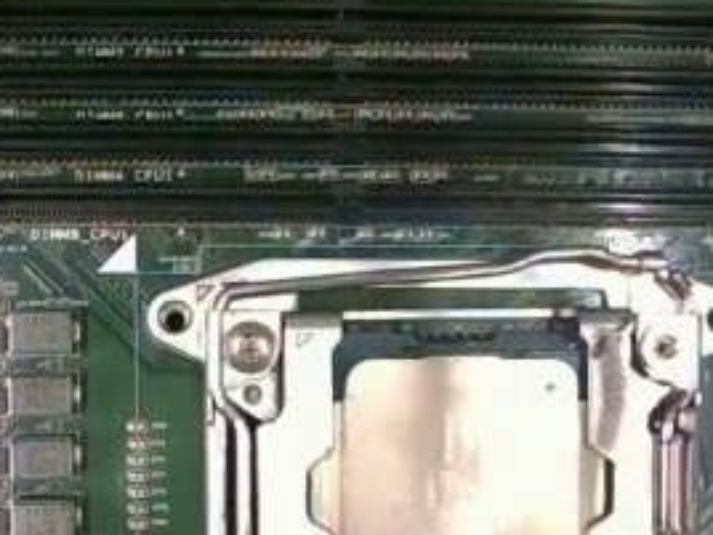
Query: Camera distance of the socketed cpu at pixel x=464, y=488 (inches)? Round it. Use a full sentence.
Result: The camera's distance to the socketed cpu at pixel x=464, y=488 comes out to 7 inches.
Query: Based on this photo, what's the distance between the surface at x=504, y=51 and the socketed cpu at pixel x=464, y=488 (inches)? Round it. Use a full sentence.
Result: Measured point to point, the surface at x=504, y=51 and the socketed cpu at pixel x=464, y=488 are 3 inches apart.
Query: Check: the surface at x=677, y=318 nearer than 10 inches to camera? Write 1 for yes and 0 for no.
Result: 1
Query: Find the distance between the surface at x=126, y=43 and the camera. [inches] Round it. Use a full sentence.
Result: Looking through the camera, the surface at x=126, y=43 is about 7 inches away.
Query: How far apart, point to point, are the surface at x=677, y=318 and the surface at x=376, y=182 (inches)? Round it. Use a full sentence.
Result: distance from the surface at x=677, y=318 to the surface at x=376, y=182 is roughly 2 inches
